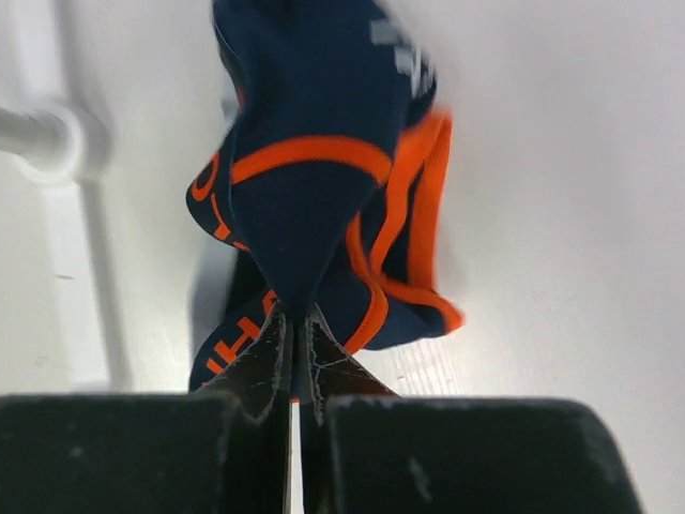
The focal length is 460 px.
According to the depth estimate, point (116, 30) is 305 mm from the camera.
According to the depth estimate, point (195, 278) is 314 mm from the camera.
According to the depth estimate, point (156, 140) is 309 mm from the camera.
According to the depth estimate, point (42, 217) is 310 mm from the camera.
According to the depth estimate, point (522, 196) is 314 mm from the camera.
